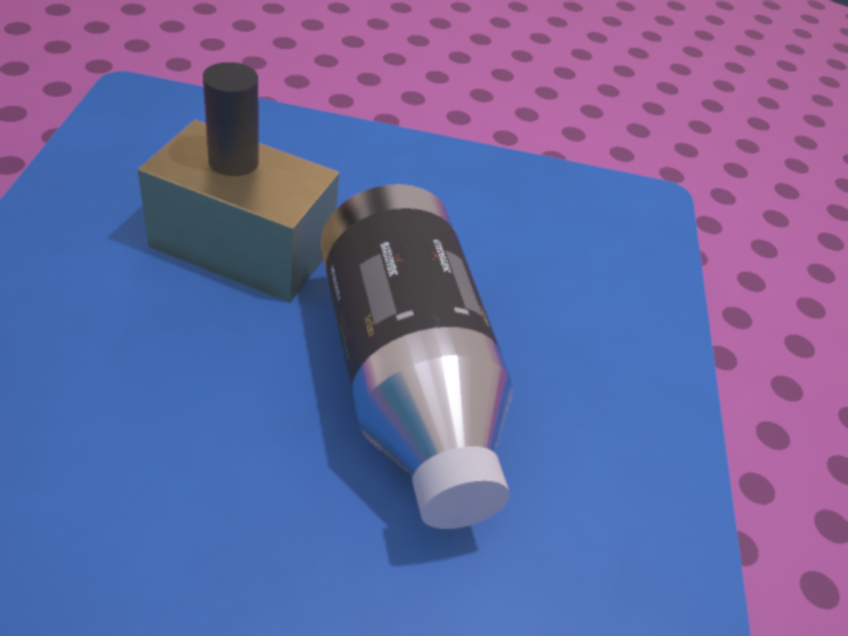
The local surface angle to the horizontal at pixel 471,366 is 34°.
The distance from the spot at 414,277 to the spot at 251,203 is 82 mm.
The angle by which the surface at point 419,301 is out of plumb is 81°.
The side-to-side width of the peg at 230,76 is 21 mm.
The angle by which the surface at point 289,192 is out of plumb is 90°.
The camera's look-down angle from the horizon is 46°.
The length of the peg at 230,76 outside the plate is 41 mm.
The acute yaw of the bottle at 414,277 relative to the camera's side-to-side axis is 77°.
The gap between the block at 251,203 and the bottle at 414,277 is 6 mm.
